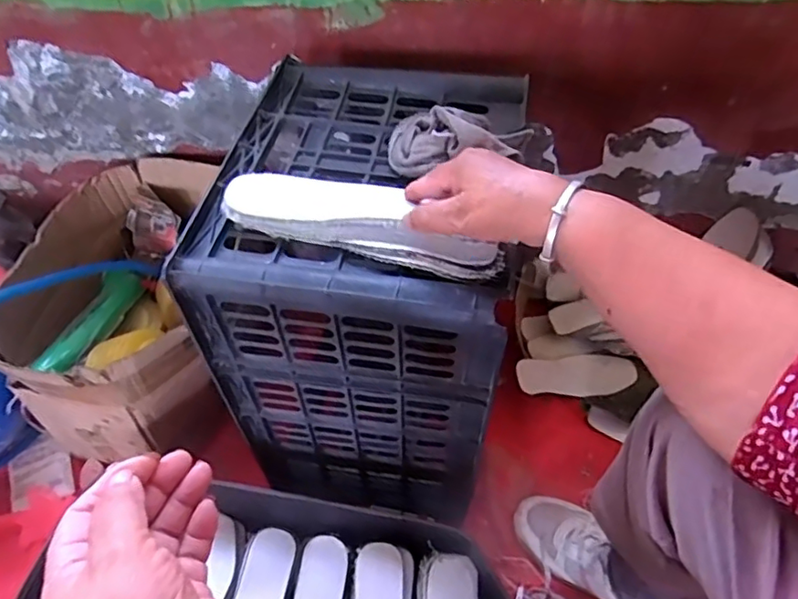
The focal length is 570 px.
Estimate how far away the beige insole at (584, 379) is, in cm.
87.5
